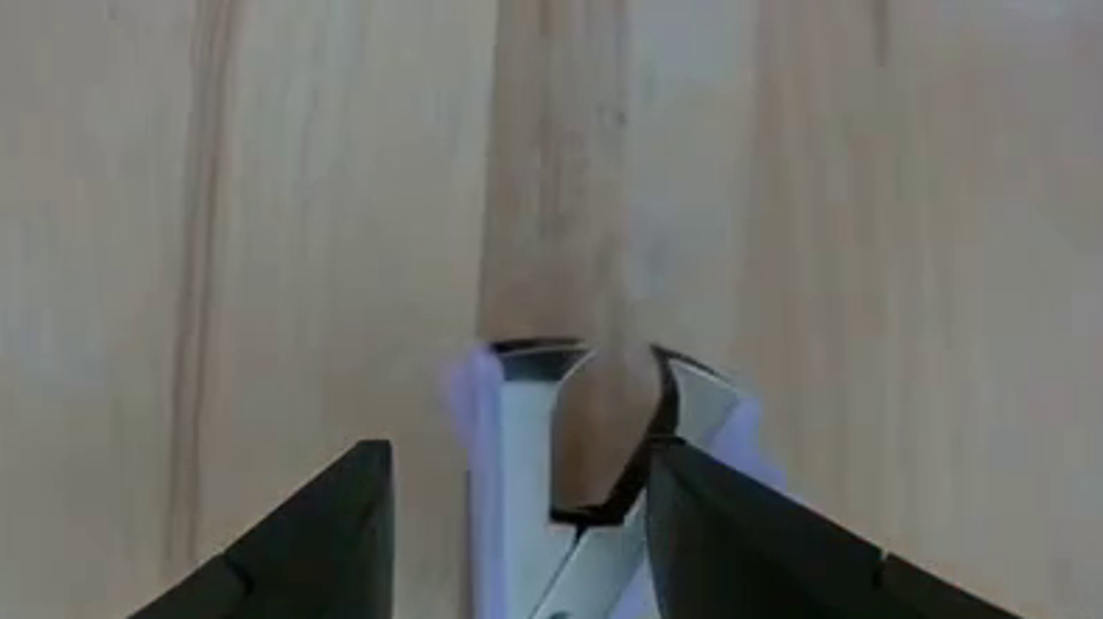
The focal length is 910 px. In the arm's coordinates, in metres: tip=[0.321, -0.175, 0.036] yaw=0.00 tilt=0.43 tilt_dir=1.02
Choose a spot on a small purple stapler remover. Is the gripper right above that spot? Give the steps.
Small purple stapler remover: at (564, 581)
Spot straight below the gripper: (439, 433)
Error right in the picture ~ 0.016 m
Error up in the picture ~ -0.021 m
Picture right, in the arm's axes = (cos(yaw), sin(yaw)) = (cos(0.00), sin(0.00)) = (1.000, 0.000)
Picture up, in the arm's axes = (-sin(yaw), cos(yaw)) = (0.000, 1.000)
Move = error right * picture right + error up * picture up = 0.016 * (1.000, 0.000) + (-0.021) * (0.000, 1.000) = (0.016, -0.021) m
Goal = tip + move = (0.321, -0.175) + (0.016, -0.021) = (0.337, -0.196) m
Distance to move = sqrt(0.016**2 + (-0.021)**2) = 0.026 m
Lined up (within 0.02 m)? 0.026 >= 0.02, so no
